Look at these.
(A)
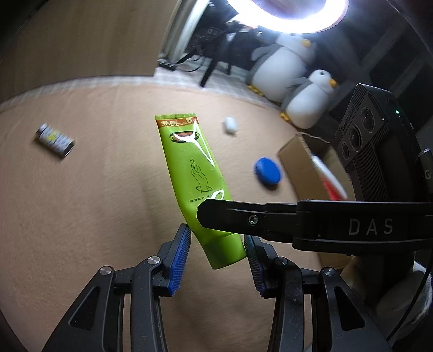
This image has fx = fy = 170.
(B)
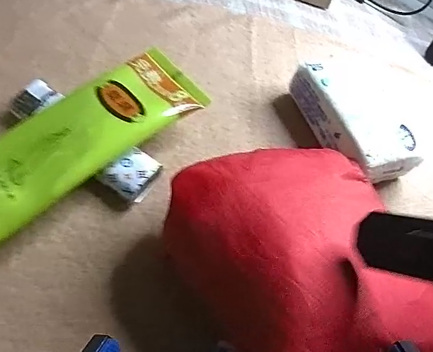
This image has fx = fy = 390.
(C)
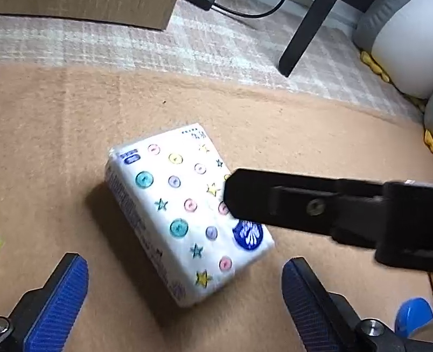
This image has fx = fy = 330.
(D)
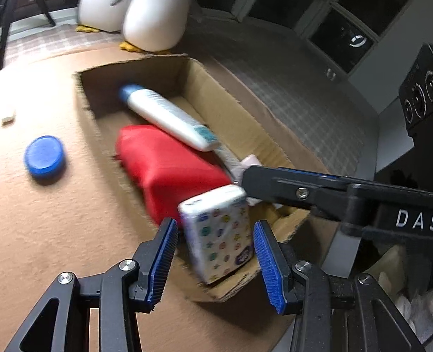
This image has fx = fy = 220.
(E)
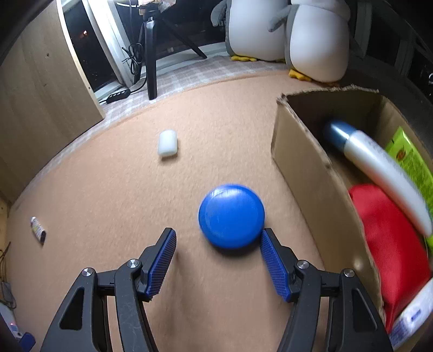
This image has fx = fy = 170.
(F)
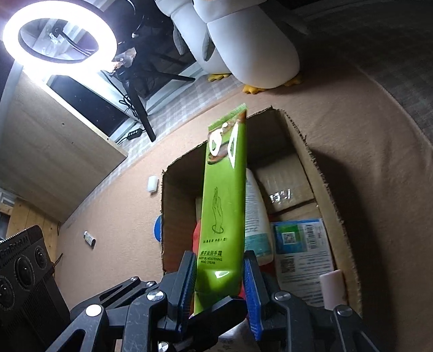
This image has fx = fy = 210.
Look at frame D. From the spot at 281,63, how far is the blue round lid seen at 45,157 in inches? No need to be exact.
28 inches
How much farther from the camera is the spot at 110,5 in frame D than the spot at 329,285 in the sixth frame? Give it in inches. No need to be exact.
5 inches
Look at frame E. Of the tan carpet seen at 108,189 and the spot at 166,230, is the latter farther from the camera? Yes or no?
No
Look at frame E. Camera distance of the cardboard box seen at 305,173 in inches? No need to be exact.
4 inches
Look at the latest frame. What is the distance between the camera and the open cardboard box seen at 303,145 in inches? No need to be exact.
7 inches
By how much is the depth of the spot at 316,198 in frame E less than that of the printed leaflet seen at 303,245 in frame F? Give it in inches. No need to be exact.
3 inches
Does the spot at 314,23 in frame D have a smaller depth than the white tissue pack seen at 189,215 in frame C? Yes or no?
No
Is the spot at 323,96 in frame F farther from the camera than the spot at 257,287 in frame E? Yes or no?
Yes
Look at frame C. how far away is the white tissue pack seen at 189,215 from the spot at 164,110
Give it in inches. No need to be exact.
3 inches
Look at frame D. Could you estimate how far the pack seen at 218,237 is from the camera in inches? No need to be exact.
7 inches
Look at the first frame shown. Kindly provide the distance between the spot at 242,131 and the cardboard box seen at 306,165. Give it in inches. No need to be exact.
5 inches
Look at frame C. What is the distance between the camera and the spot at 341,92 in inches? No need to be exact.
13 inches
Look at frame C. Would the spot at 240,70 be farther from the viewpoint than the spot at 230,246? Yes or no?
Yes
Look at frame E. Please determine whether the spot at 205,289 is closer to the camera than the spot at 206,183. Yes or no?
Yes
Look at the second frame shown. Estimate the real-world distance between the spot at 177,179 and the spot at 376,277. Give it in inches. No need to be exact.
3 inches
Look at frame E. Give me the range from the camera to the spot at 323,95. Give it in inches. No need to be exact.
4 inches
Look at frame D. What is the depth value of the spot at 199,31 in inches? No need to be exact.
20 inches
